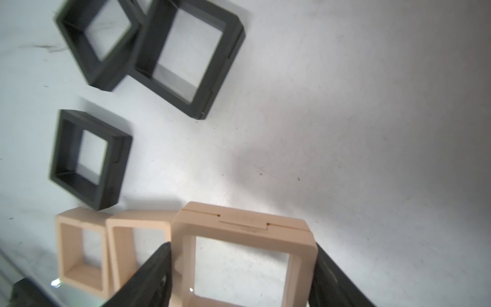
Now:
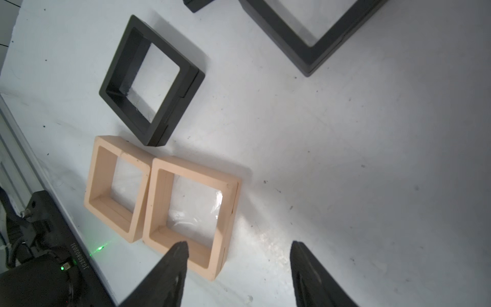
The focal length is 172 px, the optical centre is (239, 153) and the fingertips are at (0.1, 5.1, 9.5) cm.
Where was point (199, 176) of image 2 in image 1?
[145, 222]
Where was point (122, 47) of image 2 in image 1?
[59, 136]
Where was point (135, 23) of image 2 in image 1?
[64, 115]
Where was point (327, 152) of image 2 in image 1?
[234, 170]
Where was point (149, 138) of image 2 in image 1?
[98, 203]
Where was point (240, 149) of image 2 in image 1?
[175, 188]
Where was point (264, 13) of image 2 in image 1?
[154, 87]
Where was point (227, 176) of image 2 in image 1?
[169, 214]
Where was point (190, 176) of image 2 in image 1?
[139, 225]
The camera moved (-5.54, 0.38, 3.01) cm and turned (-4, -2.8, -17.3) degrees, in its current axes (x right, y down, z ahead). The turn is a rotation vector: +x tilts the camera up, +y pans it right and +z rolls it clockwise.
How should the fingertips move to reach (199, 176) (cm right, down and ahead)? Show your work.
Same point in image 1: (145, 222)
Lens distortion: small
With the camera's turn undone = (145, 222) rotated by (4, 2.8, 17.3) degrees = (144, 179)
Shift in x = 144 − 199 = -55 px
Pixels from centre = 144 − 239 = -95 px
Depth = (focal length × move right − pixels from centre × move ahead) ÷ shift = (172 × (-5.54) − (-95) × 3.01) ÷ (-55) = (-952.88 − (-285.95)) ÷ (-55) = -666.93 ÷ (-55) = 12.1 cm
Right of the camera = (x − centre x) × depth ÷ focal length = (199 − 239) × 12.1 ÷ 172 = -2.8 cm
Down from the camera = (y − centre y) × depth ÷ focal length = (176 − 153) × 12.1 ÷ 172 = 1.6 cm
From the fingertips = (right, down, depth) − fingertips = (-2.8, 1.6, 12.1) − (0.1, 5.1, 9.5) = (-2.9, -3.5, 2.6) cm
Is that point where the fingertips would close? no
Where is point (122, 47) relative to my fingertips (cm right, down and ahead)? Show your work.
Same point in image 1: (59, 136)
Lens distortion: small
With the camera's turn undone = (59, 136) rotated by (4, 2.8, 17.3) degrees = (87, 75)
Shift in x = 87 − 122 = -35 px
Pixels from centre = 87 − 239 = -152 px
Depth = (focal length × move right − pixels from centre × move ahead) ÷ shift = (172 × (-5.54) − (-152) × 3.01) ÷ (-35) = (-952.88 − (-457.52)) ÷ (-35) = -495.36 ÷ (-35) = 14.2 cm
Right of the camera ≈ -9.7 cm
Down from the camera ≈ -8.2 cm
From the fingertips = (right, down, depth) − fingertips = (-9.7, -8.2, 14.2) − (0.1, 5.1, 9.5) = (-9.8, -13.3, 4.7) cm
Is that point where the fingertips would close? no
